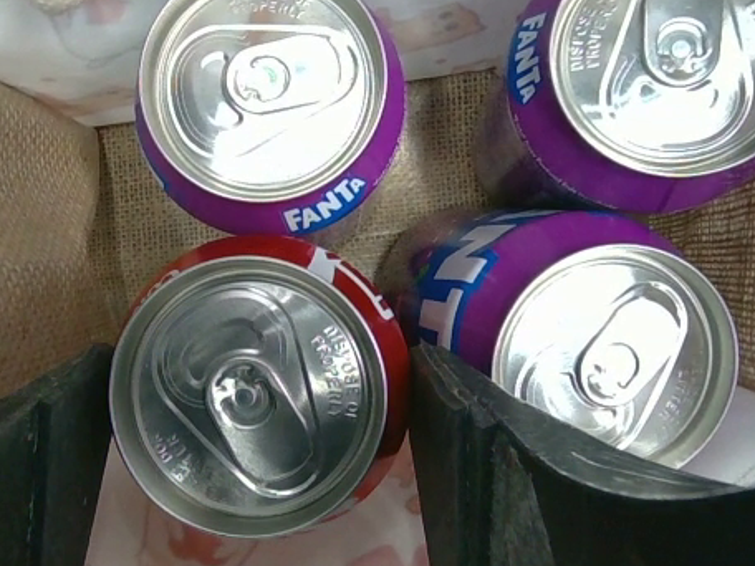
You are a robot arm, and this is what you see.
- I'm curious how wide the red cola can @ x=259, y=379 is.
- approximately 6 cm
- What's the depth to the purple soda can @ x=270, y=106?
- approximately 14 cm
